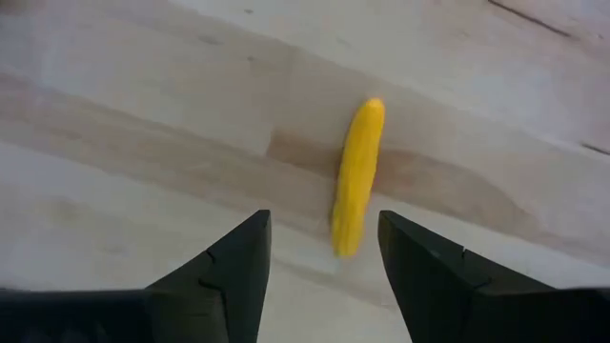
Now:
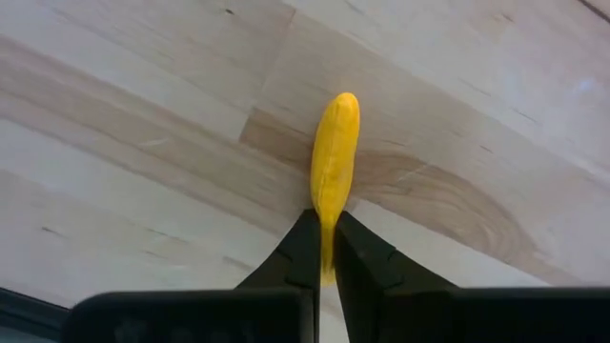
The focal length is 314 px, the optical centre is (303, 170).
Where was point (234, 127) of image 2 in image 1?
[263, 145]
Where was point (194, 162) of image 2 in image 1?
[233, 178]
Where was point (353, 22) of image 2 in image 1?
[346, 53]
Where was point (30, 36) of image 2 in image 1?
[102, 96]
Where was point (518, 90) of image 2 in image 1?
[485, 88]
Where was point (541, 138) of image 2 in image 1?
[513, 124]
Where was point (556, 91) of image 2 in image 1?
[516, 85]
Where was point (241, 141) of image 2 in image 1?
[268, 155]
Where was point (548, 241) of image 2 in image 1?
[537, 210]
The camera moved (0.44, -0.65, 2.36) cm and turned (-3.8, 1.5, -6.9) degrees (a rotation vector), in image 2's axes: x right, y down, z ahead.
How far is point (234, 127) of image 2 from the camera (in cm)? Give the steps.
Match in image 1: (263, 145)
Lens distortion: small
Without the rotation = (263, 145) rotated by (3.8, -1.5, 6.9) degrees = (259, 119)
Parallax in x = 259 - 234 = 25 px
Pixels from centre = 259 - 303 = -44 px
Depth = (focal length · move right - pixels from centre · move ahead) / parallax = (314 · 0.44 - (-44) · 2.36) / 25 = (138.16 - (-103.84)) / 25 = 242 / 25 = 9.7 cm
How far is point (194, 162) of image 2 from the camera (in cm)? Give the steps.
Match in image 1: (233, 178)
Lens distortion: small
Without the rotation = (233, 178) rotated by (3.8, -1.5, 6.9) degrees = (225, 148)
Parallax in x = 225 - 194 = 31 px
Pixels from centre = 225 - 303 = -78 px
Depth = (focal length · move right - pixels from centre · move ahead) / parallax = (314 · 0.44 - (-78) · 2.36) / 31 = (138.16 - (-184.08)) / 31 = 322.24 / 31 = 10.4 cm
